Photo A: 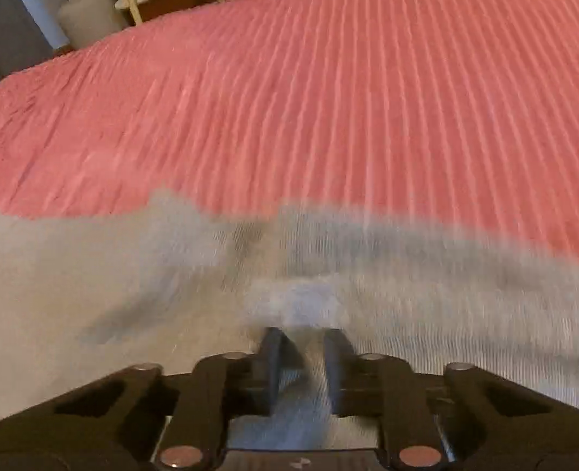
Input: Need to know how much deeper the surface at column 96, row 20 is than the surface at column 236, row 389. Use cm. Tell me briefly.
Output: The gap is 159.7 centimeters.
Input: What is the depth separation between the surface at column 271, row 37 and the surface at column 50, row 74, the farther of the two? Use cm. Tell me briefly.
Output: Depth difference is 13.3 centimeters.
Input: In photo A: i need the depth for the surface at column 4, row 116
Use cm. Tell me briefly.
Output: I'd estimate 39.8 centimeters.
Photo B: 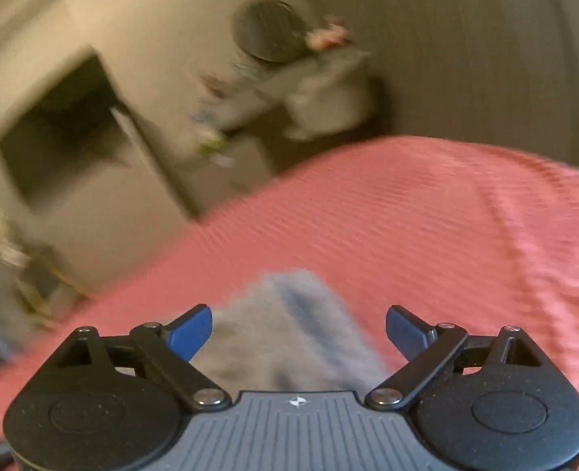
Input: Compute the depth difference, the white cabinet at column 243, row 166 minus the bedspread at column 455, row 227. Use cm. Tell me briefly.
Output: By about 117.6 centimeters.
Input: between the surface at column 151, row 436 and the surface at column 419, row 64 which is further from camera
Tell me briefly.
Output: The surface at column 419, row 64 is further.
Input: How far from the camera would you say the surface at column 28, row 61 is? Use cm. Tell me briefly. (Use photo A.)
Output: 221.3 centimeters, roughly.
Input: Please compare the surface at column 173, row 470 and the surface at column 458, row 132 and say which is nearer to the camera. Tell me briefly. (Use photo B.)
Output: That's the surface at column 173, row 470.
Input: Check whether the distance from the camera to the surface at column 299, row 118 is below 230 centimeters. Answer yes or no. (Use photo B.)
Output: yes
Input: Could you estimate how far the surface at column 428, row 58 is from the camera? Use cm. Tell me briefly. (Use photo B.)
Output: It's roughly 102.2 centimeters from the lens.
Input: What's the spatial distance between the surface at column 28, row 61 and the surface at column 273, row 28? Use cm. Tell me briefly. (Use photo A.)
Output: Estimated: 285.0 centimeters.
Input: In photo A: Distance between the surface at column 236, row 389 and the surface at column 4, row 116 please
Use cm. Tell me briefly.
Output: They're about 49.9 centimeters apart.
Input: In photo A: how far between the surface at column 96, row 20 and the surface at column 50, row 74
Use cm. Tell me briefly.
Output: approx 169.4 centimeters
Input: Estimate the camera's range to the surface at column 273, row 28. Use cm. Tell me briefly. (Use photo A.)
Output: I'd estimate 28.7 centimeters.
